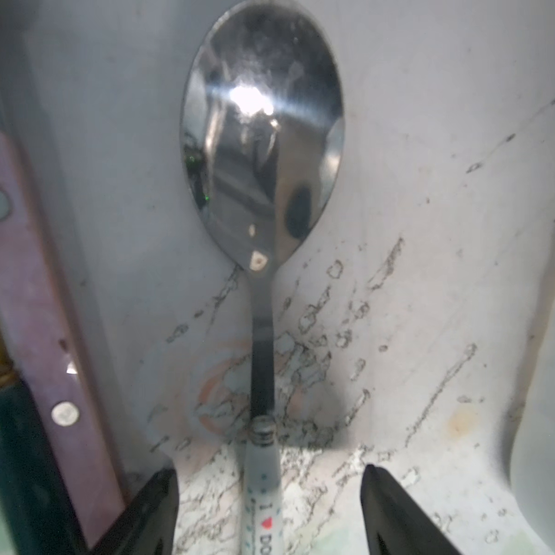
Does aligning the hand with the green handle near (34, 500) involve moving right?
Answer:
No
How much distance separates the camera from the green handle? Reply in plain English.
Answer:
From the viewpoint of this photo, the green handle is 7.1 cm away.
